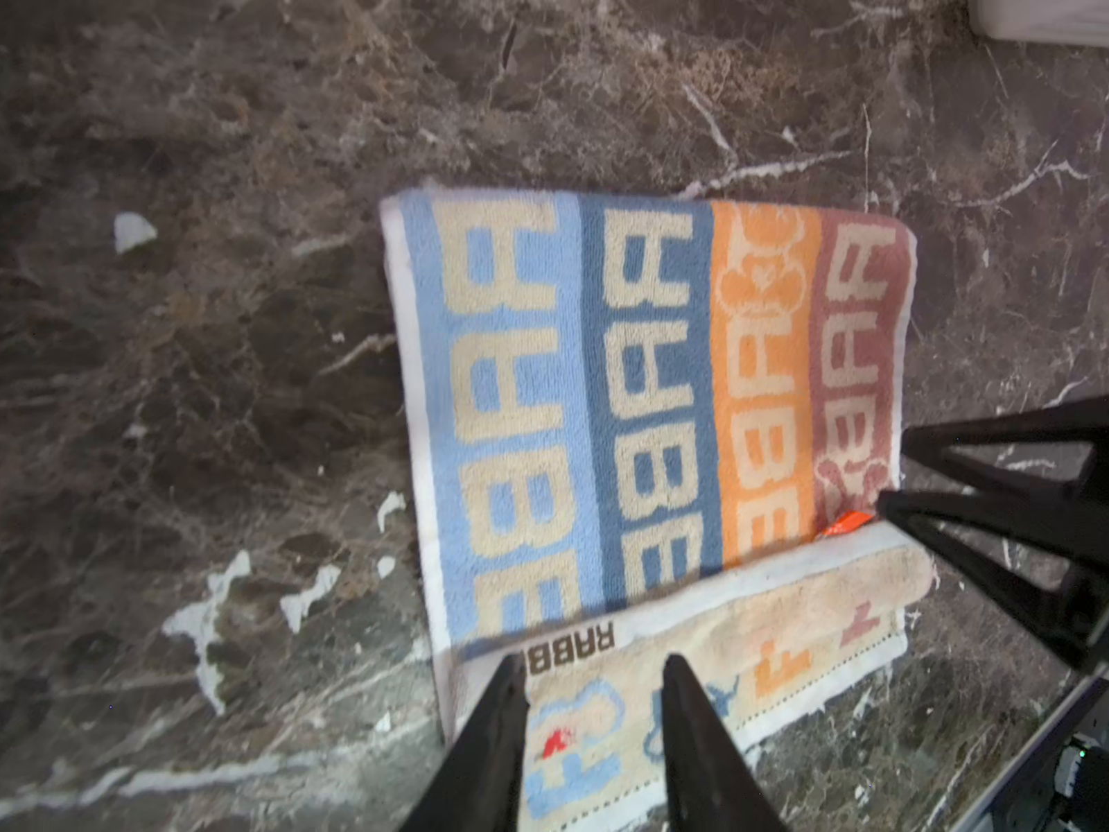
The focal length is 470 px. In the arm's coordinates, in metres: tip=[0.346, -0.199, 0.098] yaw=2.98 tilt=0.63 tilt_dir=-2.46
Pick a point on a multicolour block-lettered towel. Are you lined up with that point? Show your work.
Multicolour block-lettered towel: at (652, 356)
Spot straight below the gripper: (484, 562)
Gap right in the picture ≈ 0.071 m
Gap up in the picture ≈ 0.072 m
Picture right, in the arm's axes = (cos(yaw), sin(yaw)) = (cos(2.98), sin(2.98)) = (-0.987, 0.161)
Picture up, in the arm's axes = (-sin(yaw), cos(yaw)) = (-0.161, -0.987)
Move = gap right × picture right + gap up × picture up = 0.071 × (-0.987, 0.161) + 0.072 × (-0.161, -0.987) = (-0.082, -0.060) m
Target = tip + move = (0.346, -0.199) + (-0.082, -0.060) = (0.264, -0.259) m
Length of the move = √((-0.082)² + (-0.060)²) = 0.102 m
Lined up (within 0.02 m)? 0.102 ≥ 0.02, so no
